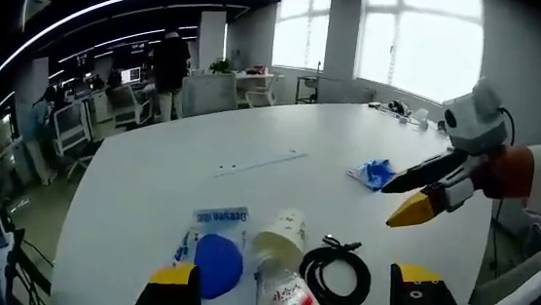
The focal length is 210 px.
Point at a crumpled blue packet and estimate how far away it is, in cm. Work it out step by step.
Pixel: (373, 174)
Edge pixels: (366, 162), (378, 190)
Size in pixels = √((378 − 366)² + (190 − 162)²) = 30 px
Actual size ≈ 7.9 cm
Depth = focal length × actual size / size in pixels = 210 × 7.9 / 30 = 55.3 cm
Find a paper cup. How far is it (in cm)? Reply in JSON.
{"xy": [281, 235], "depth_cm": 25.4}
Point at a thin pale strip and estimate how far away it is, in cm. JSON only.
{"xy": [260, 164], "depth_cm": 55.0}
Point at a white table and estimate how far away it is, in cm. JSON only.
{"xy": [153, 189], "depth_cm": 40.5}
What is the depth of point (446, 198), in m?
0.156
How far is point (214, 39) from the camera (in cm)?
453.5
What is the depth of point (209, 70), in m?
3.211
